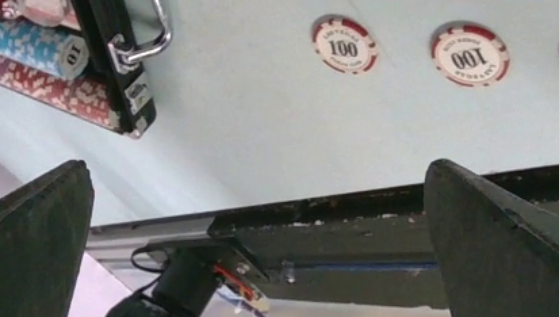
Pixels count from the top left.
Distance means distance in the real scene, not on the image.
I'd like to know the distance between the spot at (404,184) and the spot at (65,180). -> 33.3 centimetres
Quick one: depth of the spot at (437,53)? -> 31.6 centimetres
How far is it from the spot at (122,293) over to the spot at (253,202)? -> 51.0 centimetres
